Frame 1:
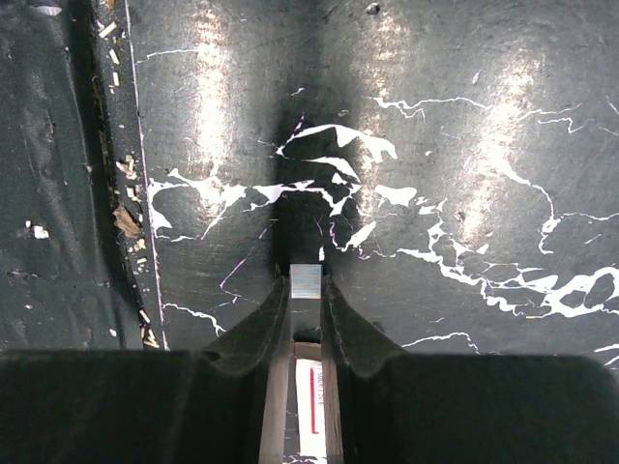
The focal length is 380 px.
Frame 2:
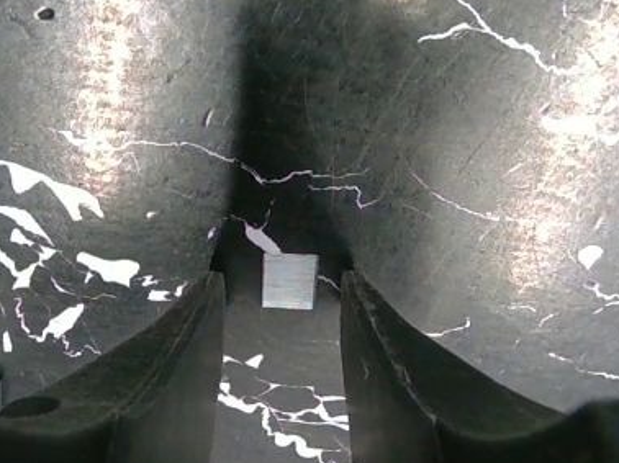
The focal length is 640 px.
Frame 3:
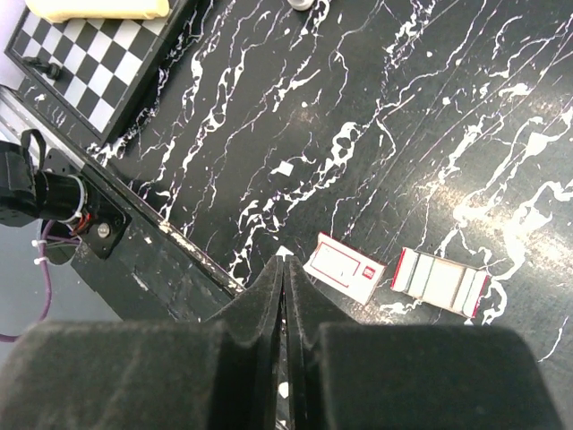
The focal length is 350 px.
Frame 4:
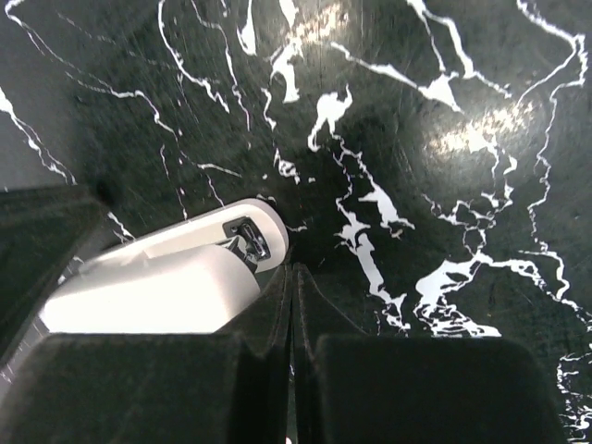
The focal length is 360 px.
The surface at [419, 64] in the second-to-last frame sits 32.4 centimeters from the camera.
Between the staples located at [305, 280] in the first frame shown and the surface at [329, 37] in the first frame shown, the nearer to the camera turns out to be the surface at [329, 37] in the first frame shown.
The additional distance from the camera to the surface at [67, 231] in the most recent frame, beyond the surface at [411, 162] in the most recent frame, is 2.0 centimeters.
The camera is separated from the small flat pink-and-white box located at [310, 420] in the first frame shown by 17.4 centimeters.
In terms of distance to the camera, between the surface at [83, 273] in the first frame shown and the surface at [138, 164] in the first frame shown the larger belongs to the surface at [83, 273] in the first frame shown.
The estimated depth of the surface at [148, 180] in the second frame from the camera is 14.0 centimeters.
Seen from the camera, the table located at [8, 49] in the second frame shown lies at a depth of 12.7 centimeters.
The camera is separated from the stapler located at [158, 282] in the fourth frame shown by 11.2 centimeters.
